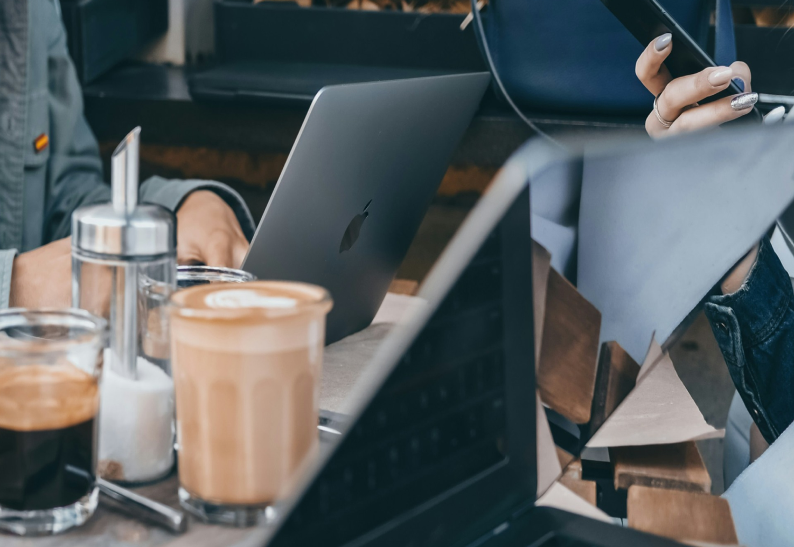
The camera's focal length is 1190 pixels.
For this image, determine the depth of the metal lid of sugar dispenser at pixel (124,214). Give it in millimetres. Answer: 649 millimeters
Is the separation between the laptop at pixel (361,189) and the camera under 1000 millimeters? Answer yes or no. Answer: yes
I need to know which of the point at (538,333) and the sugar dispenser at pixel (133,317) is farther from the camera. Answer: the sugar dispenser at pixel (133,317)
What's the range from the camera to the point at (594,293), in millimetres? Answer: 576 millimeters
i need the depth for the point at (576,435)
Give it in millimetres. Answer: 592 millimeters
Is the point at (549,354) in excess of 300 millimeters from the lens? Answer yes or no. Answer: yes
